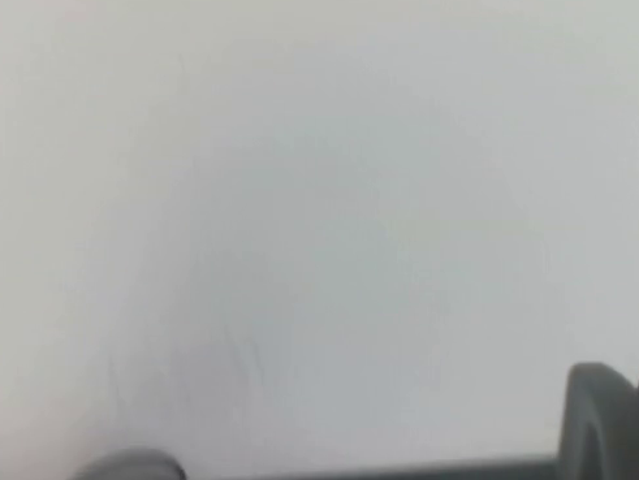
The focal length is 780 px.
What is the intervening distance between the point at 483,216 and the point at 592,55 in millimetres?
129

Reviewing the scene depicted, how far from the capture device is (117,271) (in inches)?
23.48

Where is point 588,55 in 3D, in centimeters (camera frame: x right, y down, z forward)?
(17.4, -11.9, 51.3)

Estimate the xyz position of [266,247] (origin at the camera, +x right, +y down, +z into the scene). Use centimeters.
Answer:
(-4.0, 0.6, 58.5)

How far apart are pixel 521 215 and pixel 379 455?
0.801 feet

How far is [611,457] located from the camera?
0.09 meters

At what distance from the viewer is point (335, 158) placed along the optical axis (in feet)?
1.81

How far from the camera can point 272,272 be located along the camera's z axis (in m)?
0.59

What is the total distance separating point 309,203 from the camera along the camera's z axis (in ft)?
1.86

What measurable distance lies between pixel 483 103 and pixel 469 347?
7.76 inches

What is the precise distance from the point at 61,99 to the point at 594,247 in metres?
0.39

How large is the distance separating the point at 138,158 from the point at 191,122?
0.05 meters

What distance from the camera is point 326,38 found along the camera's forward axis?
51.2 cm

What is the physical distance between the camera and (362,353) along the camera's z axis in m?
0.62

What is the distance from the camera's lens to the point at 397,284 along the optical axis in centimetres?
59.5

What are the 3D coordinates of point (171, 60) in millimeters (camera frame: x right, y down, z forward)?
(-98, -119, 526)

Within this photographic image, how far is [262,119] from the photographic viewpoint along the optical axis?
541mm

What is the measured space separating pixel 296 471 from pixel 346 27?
1.239 ft
